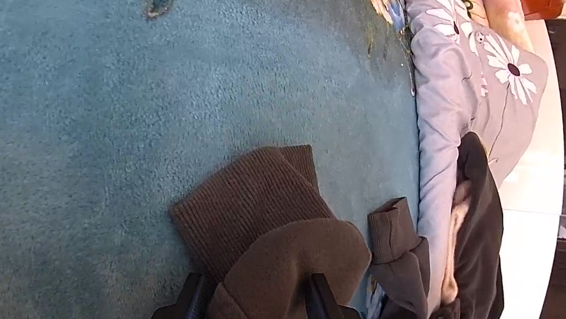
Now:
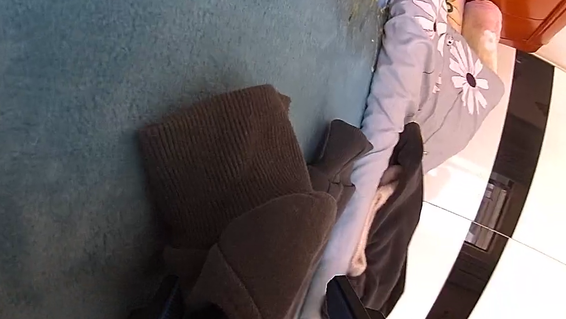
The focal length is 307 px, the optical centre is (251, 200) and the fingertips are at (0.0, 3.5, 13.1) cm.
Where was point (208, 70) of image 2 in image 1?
[236, 136]
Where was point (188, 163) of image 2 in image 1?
[212, 220]
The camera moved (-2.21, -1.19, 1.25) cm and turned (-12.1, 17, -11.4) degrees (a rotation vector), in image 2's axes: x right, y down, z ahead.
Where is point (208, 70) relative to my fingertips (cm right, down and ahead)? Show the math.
In image 1: (236, 136)
Lens distortion: small
With the camera's turn undone = (236, 136) rotated by (12.1, -17, 11.4) degrees = (158, 46)
Disparity in x = 158 - 208 = -50 px
Pixels from centre = 158 - 251 = -93 px
Depth = (focal length * move right - pixels from centre * move ahead) / disparity = (307 * (-2.21) - (-93) * 1.25) / (-50) = (-678.47 - (-116.25)) / (-50) = -562.22 / (-50) = 11.2 cm
Right of the camera ~ -1.7 cm
Down from the camera ~ -5.1 cm
From the fingertips = (right, down, depth) - fingertips = (-1.7, -5.1, 11.2) - (0.0, 3.5, 13.1) = (-1.7, -8.6, -1.9) cm
Between the fingers? no
